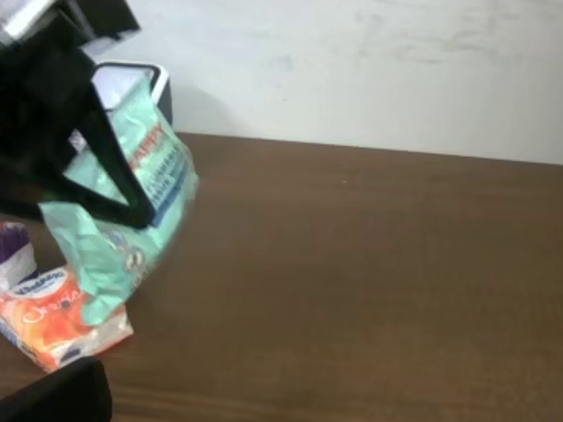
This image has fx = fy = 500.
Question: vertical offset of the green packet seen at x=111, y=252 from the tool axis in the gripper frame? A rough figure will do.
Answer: Down 6 cm.

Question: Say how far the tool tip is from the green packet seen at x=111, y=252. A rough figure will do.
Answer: 21 cm.

